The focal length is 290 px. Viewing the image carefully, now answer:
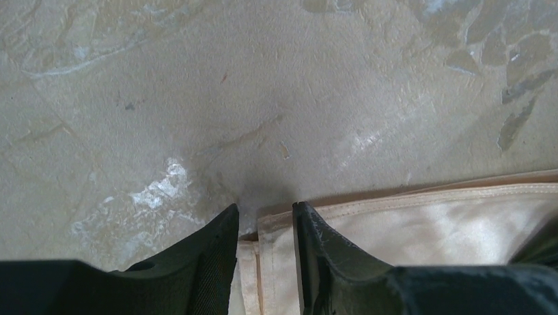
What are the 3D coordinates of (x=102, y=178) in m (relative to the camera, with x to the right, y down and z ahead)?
(-0.081, 0.010, 0.136)

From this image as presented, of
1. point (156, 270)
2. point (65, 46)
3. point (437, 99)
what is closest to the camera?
point (156, 270)

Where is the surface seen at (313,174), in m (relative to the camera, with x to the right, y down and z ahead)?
(0.018, 0.009, 0.153)

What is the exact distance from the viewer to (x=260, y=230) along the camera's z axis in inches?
6.18

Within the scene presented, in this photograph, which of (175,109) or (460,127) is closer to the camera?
(175,109)

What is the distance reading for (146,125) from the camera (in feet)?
0.435

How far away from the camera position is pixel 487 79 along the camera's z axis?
0.504ft

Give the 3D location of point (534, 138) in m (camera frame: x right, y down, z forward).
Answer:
(0.153, -0.012, 0.170)

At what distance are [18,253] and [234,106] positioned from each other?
0.124m

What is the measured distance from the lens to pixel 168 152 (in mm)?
138

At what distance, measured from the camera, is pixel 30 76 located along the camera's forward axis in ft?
0.393

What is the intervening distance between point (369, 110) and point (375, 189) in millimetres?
44

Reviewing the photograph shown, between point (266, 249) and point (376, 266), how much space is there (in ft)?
0.314

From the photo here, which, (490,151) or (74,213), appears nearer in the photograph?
(74,213)

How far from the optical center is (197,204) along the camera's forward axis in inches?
5.80

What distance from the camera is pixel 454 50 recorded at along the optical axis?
0.479 feet

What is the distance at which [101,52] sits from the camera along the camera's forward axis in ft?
0.399

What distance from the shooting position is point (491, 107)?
0.159m

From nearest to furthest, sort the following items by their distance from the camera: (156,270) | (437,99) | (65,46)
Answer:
(156,270)
(65,46)
(437,99)

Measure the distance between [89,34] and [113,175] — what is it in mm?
61

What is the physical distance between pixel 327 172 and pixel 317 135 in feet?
0.069

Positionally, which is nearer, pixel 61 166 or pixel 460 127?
pixel 61 166

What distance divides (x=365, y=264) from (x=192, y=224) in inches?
3.94
